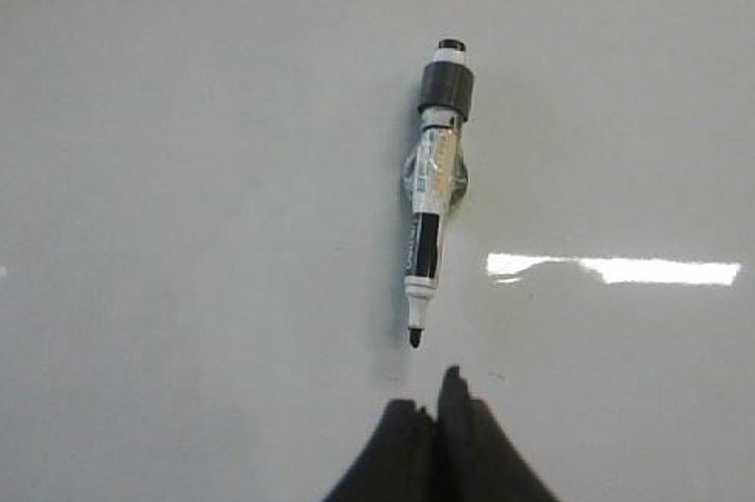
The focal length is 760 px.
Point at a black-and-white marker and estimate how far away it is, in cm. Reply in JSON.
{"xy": [434, 192], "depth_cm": 33.4}
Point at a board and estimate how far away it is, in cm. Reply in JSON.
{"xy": [131, 175], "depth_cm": 36.0}
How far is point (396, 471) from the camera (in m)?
0.099
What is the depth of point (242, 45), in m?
0.365
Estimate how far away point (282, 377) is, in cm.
35.4
